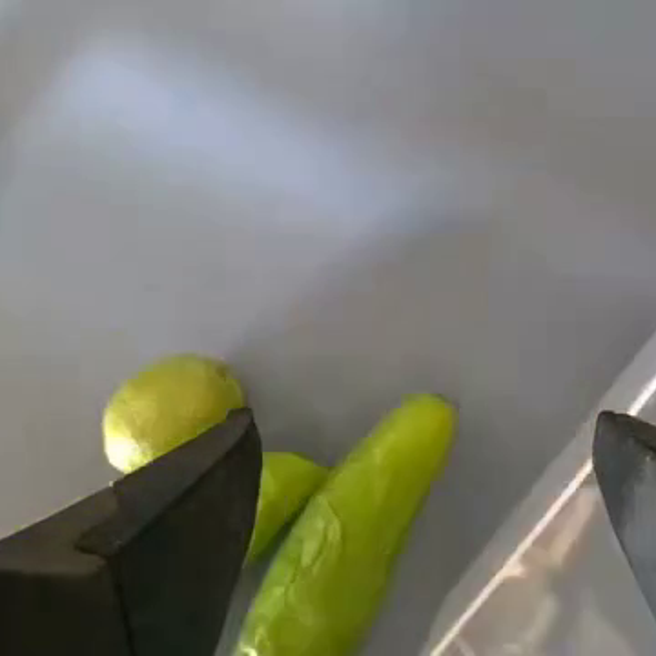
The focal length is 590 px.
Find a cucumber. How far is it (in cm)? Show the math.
Position in the image: (325, 584)
Opposite edges: (305, 510), (395, 553)
Size in pixels = √((395 − 305)² + (553 − 510)²) = 100 px
True size ≈ 3.9 cm
Distance = focal length × true size ÷ size in pixels = 590 × 3.9 ÷ 100 = 23.0 cm
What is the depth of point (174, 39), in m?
0.288
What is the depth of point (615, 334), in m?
0.241
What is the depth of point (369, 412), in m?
0.254
